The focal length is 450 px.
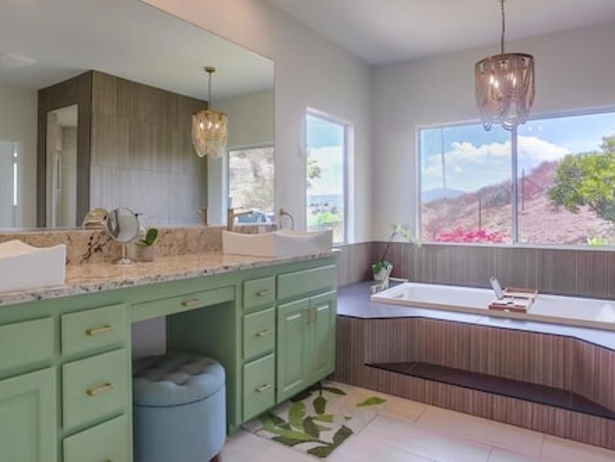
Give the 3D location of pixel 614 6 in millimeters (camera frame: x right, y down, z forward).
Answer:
(2205, -1624, 3361)

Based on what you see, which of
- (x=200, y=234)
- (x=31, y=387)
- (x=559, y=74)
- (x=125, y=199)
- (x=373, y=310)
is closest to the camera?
(x=31, y=387)

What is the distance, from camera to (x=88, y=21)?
2.04m

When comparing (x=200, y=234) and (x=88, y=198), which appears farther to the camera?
(x=200, y=234)

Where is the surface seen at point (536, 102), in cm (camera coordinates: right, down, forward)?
(193, -109, 392)

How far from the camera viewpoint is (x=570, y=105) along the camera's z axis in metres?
3.81

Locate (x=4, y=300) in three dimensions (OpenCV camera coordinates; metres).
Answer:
(-0.88, 0.20, 1.24)

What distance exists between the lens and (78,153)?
2.05 metres

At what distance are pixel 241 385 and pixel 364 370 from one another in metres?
1.04

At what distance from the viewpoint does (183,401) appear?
181 cm

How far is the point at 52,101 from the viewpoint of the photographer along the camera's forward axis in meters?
1.95

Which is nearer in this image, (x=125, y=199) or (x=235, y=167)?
(x=125, y=199)

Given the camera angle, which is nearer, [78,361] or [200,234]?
[78,361]

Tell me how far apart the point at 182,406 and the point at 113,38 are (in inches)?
70.7

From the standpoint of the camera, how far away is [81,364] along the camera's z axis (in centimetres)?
148

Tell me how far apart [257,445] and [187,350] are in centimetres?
58

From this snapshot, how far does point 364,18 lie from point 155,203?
2198 millimetres

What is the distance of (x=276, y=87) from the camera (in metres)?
3.17

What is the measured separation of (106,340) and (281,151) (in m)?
2.02

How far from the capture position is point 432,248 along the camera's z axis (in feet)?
14.4

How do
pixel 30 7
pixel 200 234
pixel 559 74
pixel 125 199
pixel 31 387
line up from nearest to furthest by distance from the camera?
pixel 31 387 < pixel 30 7 < pixel 125 199 < pixel 200 234 < pixel 559 74

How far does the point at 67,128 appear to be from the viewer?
2.00 meters

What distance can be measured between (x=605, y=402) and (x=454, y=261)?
1954 millimetres
